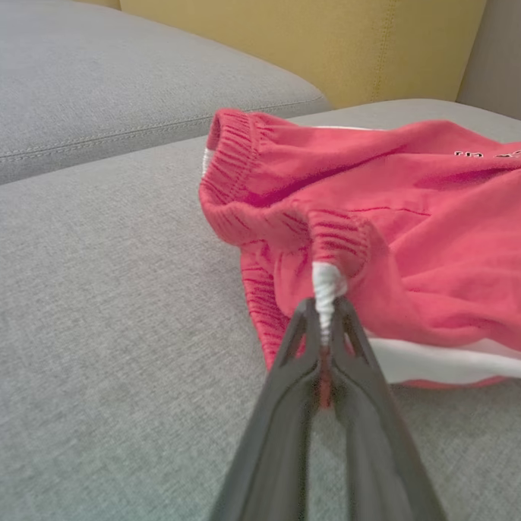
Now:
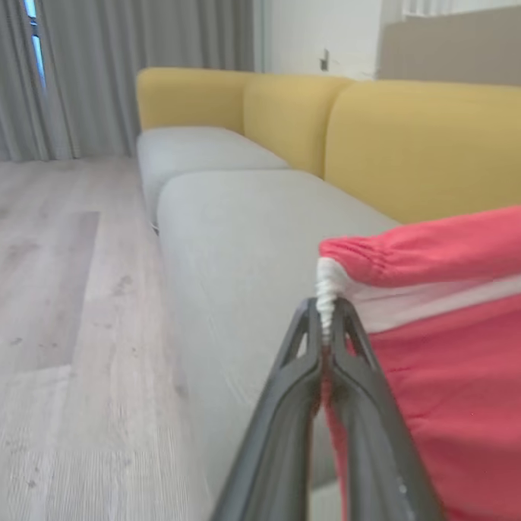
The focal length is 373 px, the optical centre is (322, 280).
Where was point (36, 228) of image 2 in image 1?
out of view
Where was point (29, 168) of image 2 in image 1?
out of view
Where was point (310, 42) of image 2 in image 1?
out of view
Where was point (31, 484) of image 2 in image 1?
out of view
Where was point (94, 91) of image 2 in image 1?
out of view
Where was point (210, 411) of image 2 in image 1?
out of view
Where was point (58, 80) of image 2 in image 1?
out of view
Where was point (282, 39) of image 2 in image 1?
out of view
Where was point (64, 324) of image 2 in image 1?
out of view
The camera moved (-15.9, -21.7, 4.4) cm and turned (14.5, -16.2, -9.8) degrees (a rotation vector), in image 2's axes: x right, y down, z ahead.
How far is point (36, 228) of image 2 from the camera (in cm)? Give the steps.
Match in image 1: out of view, so can't triangulate
Depth ≈ 158.5 cm
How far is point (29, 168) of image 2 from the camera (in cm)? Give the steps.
Match in image 1: out of view, so can't triangulate
Depth ≈ 244.7 cm
